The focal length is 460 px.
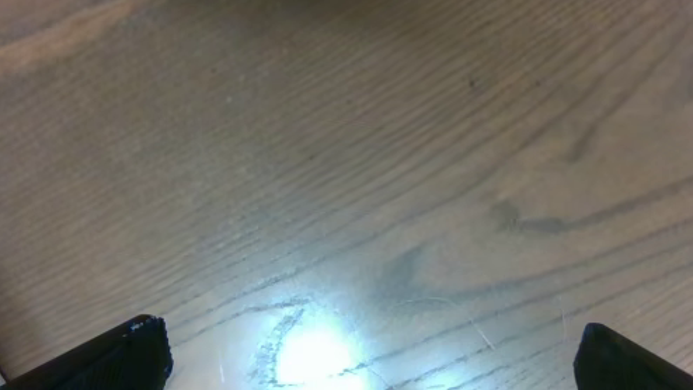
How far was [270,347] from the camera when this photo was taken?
269 millimetres

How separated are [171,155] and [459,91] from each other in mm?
162

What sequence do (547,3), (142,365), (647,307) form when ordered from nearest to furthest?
(142,365)
(547,3)
(647,307)

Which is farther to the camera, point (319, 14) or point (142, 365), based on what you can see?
point (319, 14)

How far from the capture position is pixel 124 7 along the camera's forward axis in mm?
241

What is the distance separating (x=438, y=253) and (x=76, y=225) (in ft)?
0.67

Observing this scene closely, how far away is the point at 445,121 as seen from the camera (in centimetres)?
25.1

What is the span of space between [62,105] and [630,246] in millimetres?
330

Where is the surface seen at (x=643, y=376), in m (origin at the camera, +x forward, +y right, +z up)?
(0.071, 0.048, -0.029)

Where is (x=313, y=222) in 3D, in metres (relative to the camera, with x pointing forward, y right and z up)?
(0.259, -0.018, -0.015)

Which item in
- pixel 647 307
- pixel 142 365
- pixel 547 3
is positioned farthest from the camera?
pixel 647 307

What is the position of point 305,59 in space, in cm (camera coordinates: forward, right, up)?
(24.6, -2.2, 7.3)

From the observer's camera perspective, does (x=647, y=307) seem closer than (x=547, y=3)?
No

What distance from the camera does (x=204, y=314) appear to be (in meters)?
0.27

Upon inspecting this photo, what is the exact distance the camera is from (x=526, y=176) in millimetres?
256

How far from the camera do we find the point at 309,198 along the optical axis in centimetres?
25.7

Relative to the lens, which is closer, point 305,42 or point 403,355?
point 305,42

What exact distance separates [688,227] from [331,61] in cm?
23.1

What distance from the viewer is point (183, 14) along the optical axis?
0.794ft

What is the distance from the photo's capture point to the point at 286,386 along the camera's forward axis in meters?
0.27

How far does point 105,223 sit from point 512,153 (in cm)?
23.1

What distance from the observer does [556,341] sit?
27.1cm

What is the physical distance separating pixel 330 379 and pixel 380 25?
0.672 feet
